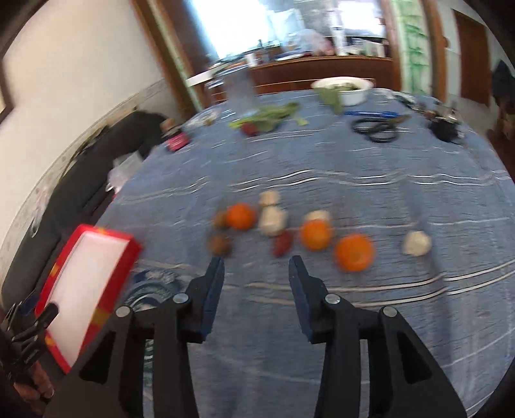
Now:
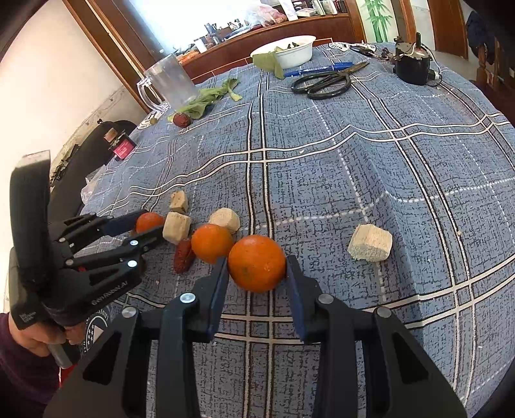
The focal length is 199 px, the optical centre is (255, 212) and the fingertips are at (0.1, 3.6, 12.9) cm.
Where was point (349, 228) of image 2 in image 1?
[402, 235]
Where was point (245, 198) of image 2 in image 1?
[332, 207]
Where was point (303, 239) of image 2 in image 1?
[374, 239]
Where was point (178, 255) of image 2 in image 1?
[277, 242]
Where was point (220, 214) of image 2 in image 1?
[320, 215]
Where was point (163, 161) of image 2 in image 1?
[235, 161]
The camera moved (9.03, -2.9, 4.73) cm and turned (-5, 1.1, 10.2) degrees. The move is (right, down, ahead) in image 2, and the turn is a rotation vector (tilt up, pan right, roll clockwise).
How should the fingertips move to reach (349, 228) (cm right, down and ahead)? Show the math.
Match in image 1: (402, 235)
Lens distortion: too large to triangulate
Estimated depth ≈ 12.5 cm
Right of the camera ≈ 6.5 cm
Down from the camera ≈ 1.1 cm
From the fingertips = (right, down, depth) − fingertips = (6.5, 1.1, 12.5) − (0.1, 3.6, 12.9) = (6.4, -2.5, -0.4) cm
Would closing now pinch that exact spot? no
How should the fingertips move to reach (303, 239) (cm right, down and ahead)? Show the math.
Match in image 1: (374, 239)
Lens distortion: too large to triangulate
Estimated depth ≈ 13.4 cm
Right of the camera = (x − centre x) × depth ÷ focal length = (303 − 255) × 13.4 ÷ 199 = 3.2 cm
Down from the camera = (y − centre y) × depth ÷ focal length = (239 − 212) × 13.4 ÷ 199 = 1.8 cm
From the fingertips = (right, down, depth) − fingertips = (3.2, 1.8, 13.4) − (0.1, 3.6, 12.9) = (3.1, -1.8, 0.5) cm
Would closing now pinch that exact spot? maybe
